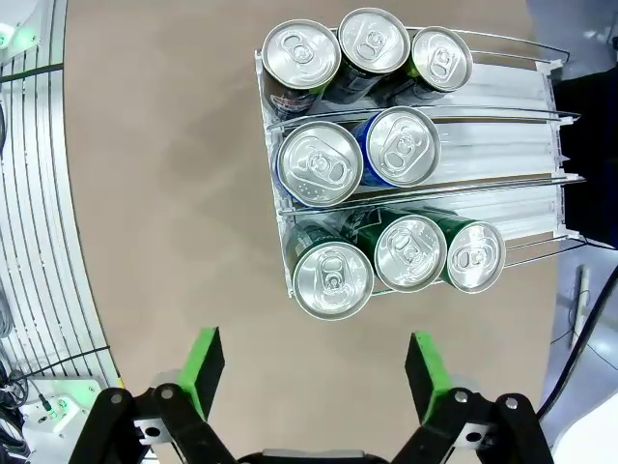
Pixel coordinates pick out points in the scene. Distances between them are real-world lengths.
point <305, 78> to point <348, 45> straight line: 4 cm.
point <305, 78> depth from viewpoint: 21 cm.
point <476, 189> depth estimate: 36 cm.
